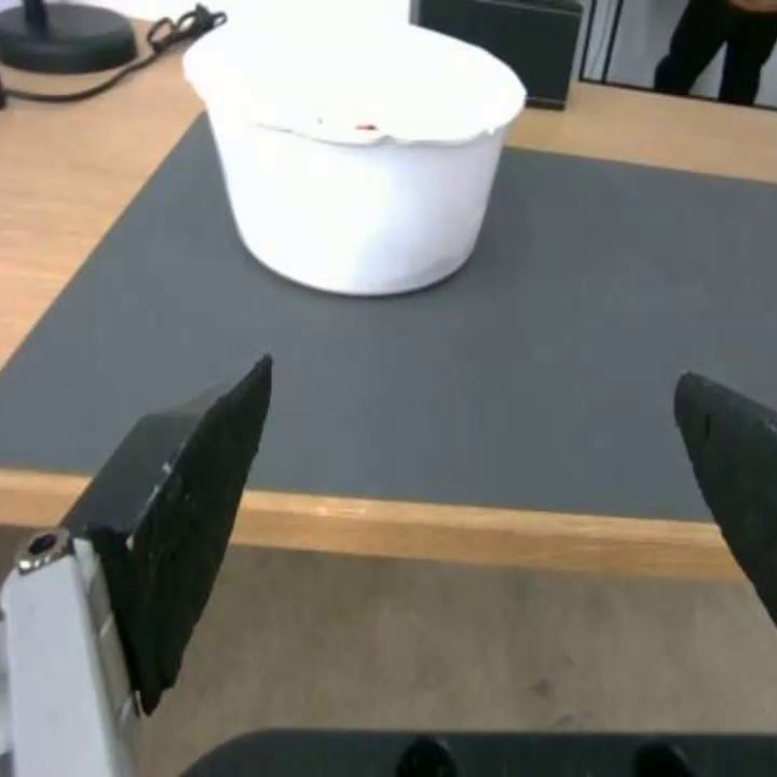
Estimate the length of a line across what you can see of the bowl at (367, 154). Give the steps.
Actual span: about 18.0 cm
Opposite edges: (220, 164), (503, 146)
Apparent span = sqrt((503 - 220)^2 + (164 - 146)^2) = 284 px
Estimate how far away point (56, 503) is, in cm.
24.2
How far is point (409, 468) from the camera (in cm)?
26.6
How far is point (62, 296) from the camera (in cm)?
31.9
